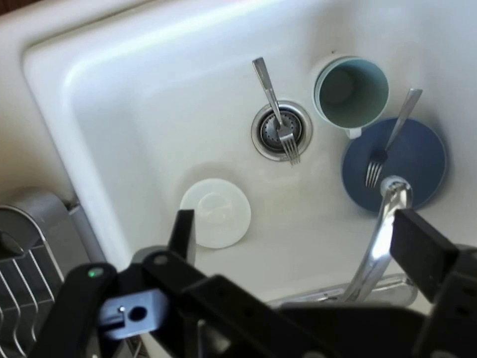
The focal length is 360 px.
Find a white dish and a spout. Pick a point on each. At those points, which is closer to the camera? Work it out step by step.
White dish: at (223, 213), depth ≈ 69.5 cm
Spout: at (379, 238), depth ≈ 37.9 cm
Comparison: 37.9 < 69.5
Answer: spout
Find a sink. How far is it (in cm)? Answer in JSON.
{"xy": [143, 149], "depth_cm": 66.7}
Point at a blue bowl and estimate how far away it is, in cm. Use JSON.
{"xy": [422, 154], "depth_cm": 61.6}
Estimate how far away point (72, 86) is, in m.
0.49
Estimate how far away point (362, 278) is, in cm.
42.1
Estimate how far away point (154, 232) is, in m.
0.63
